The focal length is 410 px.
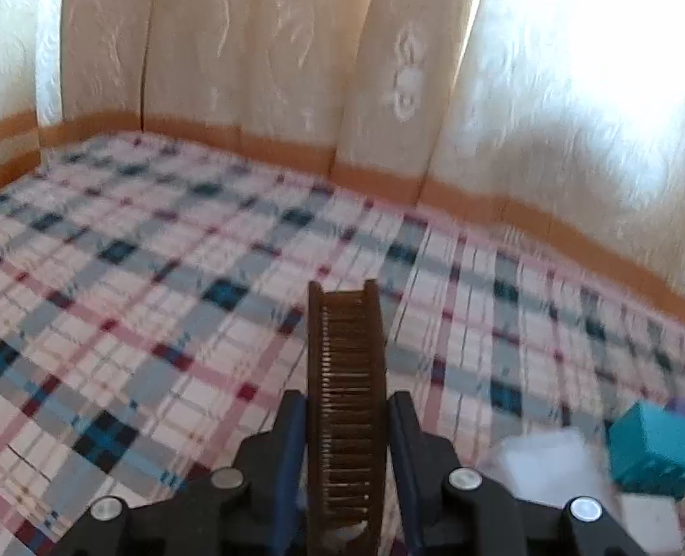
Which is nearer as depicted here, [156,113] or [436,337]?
[436,337]

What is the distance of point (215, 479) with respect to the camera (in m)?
0.076

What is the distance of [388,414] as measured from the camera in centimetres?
10.6

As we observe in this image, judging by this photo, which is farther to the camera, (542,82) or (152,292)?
(542,82)

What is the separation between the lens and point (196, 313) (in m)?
0.202

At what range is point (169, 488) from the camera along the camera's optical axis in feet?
0.412

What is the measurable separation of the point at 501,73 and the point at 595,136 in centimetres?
11.2

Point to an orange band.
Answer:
[238, 138]

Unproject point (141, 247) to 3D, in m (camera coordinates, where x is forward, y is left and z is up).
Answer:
(0.237, 0.130, 0.021)

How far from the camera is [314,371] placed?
11.7 centimetres

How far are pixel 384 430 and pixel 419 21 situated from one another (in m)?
0.287

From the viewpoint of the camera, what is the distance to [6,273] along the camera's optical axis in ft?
0.617

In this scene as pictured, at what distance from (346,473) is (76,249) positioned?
222 mm

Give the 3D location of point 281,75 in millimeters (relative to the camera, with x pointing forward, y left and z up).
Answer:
(326, 54, 183)

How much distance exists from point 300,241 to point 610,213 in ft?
0.919

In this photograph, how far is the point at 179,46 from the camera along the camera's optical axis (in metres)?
0.323

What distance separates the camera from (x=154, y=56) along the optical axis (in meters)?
0.334

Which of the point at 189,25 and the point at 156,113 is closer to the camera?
the point at 189,25
